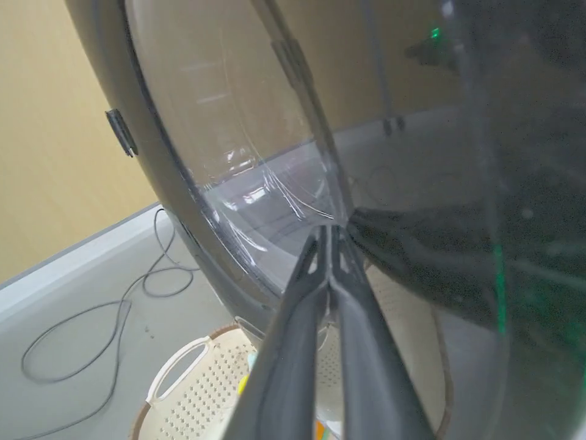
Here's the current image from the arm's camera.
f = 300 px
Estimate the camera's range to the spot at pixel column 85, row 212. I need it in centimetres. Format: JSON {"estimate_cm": 99.3}
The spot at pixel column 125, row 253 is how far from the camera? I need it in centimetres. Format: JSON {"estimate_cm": 105.7}
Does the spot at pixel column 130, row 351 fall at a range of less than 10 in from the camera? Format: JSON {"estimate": false}
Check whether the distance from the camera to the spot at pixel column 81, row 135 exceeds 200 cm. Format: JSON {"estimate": false}
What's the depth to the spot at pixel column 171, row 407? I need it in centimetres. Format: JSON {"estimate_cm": 47.3}
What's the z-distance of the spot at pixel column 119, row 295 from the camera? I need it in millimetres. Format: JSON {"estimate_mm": 894}
